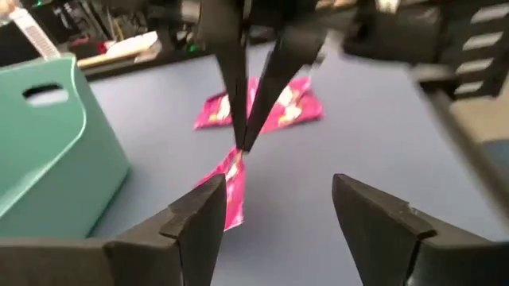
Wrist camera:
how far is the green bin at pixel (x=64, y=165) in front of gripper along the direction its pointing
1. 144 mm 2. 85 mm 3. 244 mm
2. 85 mm
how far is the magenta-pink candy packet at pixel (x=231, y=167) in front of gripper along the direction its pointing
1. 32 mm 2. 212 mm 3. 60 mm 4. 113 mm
3. 60 mm
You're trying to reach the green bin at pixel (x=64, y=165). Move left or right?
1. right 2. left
2. left
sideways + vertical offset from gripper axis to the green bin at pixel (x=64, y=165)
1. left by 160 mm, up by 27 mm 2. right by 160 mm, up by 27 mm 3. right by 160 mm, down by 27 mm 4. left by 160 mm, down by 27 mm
4. left by 160 mm, down by 27 mm
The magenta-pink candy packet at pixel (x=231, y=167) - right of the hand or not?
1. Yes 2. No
2. No
